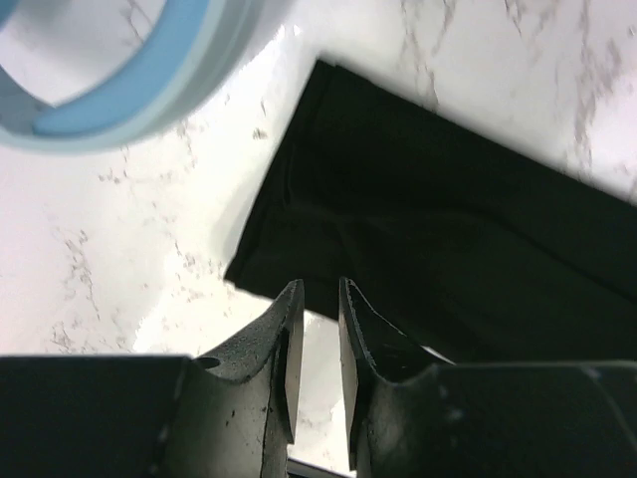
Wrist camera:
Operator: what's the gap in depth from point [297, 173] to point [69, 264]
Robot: 6.2 centimeters
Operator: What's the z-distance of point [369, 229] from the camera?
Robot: 26.6 centimeters
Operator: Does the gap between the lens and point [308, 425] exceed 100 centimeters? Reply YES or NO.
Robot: NO
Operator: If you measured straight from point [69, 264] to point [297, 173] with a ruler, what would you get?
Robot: 20.1 centimeters
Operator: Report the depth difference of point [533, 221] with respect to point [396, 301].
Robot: -4.1 centimeters
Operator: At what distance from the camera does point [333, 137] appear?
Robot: 23.3 centimeters
